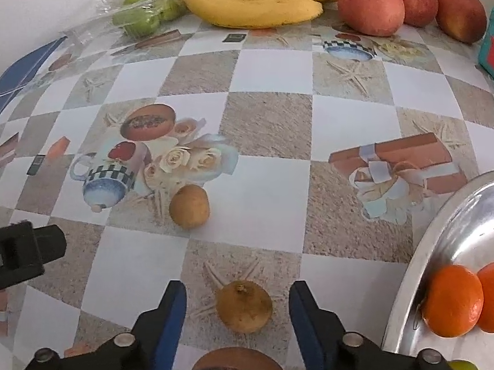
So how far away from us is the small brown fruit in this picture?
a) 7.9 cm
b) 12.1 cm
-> b
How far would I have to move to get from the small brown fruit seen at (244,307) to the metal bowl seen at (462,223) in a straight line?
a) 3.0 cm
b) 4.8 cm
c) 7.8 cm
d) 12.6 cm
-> d
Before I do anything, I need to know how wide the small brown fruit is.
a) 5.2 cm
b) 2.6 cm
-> b
